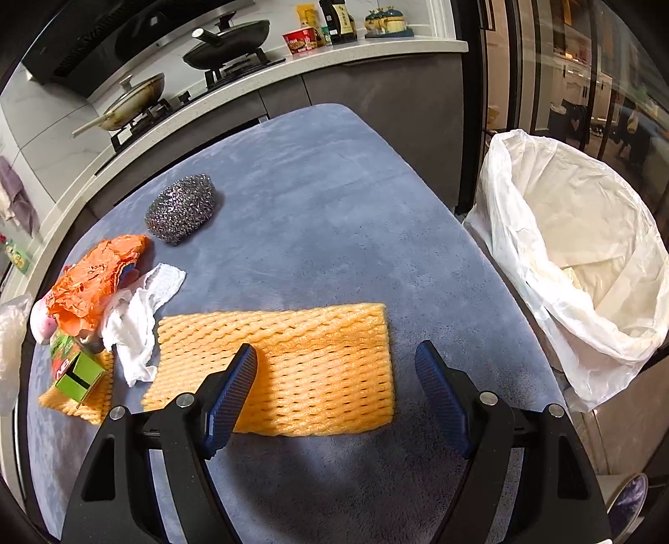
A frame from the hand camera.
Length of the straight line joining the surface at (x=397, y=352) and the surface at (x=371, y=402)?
Best guess: 1.1 inches.
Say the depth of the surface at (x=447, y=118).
The camera is 27.1 inches from the surface at (x=447, y=118).
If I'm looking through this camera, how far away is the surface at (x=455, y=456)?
3.4 inches.
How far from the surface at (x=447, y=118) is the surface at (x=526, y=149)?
Just about 25.9 inches.
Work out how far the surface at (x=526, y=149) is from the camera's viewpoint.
Roughly 7.9 inches.
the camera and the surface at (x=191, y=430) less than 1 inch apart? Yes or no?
no
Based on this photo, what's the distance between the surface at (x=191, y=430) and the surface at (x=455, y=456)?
Just about 4.1 inches.
